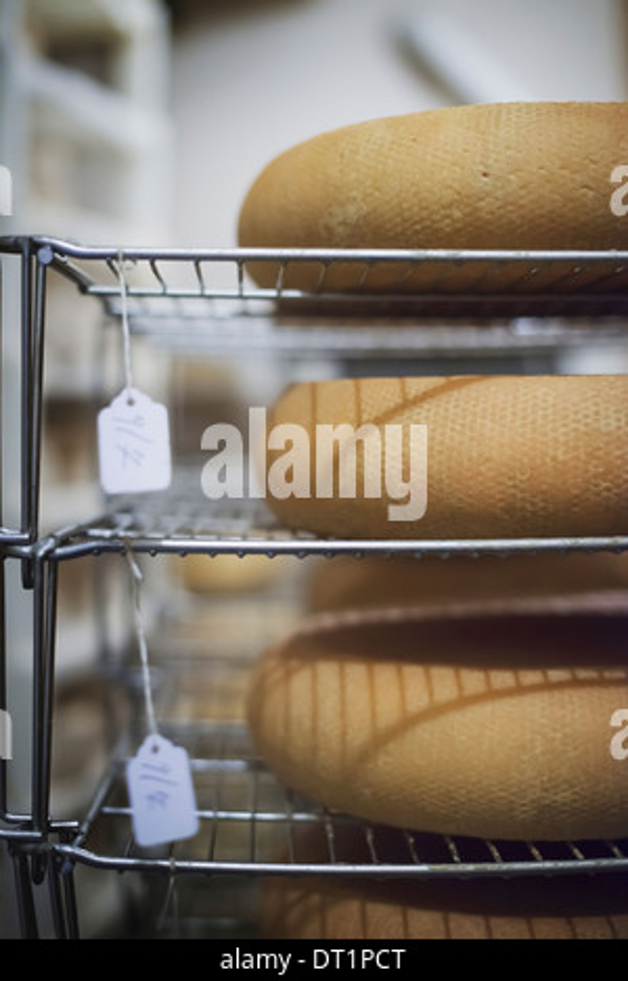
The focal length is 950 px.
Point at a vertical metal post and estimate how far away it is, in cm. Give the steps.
Position in the image: (42, 685)
Opposite edges: (40, 831), (45, 559)
Apparent size = sqrt((45 - 40)^2 + (831 - 559)^2) = 272 px
Physical size: about 12.1 cm
Distance = focal length * physical size / apparent size = 950 * 12.1 / 272 = 42.3 cm
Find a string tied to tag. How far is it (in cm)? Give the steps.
Position in the image: (141, 639)
Opposite edges: (126, 540), (153, 735)
Apparent size = sqrt((153 - 126)^2 + (735 - 540)^2) = 197 px
Physical size: about 8.8 cm
Distance = focal length * physical size / apparent size = 950 * 8.8 / 197 = 42.4 cm
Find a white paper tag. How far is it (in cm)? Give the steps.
Position in the image: (162, 793)
Opposite edges: (155, 737), (166, 843)
Apparent size = sqrt((166 - 155)^2 + (843 - 737)^2) = 107 px
Physical size: about 4.6 cm
Distance = focal length * physical size / apparent size = 950 * 4.6 / 107 = 40.8 cm
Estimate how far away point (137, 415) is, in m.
0.408
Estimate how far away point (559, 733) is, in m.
0.408
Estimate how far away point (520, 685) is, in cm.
42.4
